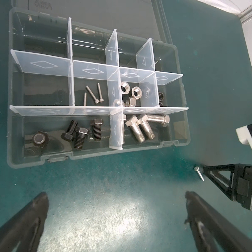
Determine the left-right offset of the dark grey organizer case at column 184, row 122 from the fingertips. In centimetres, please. Right: 14.1 cm.
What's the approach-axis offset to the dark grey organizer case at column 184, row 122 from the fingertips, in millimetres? 193 mm.
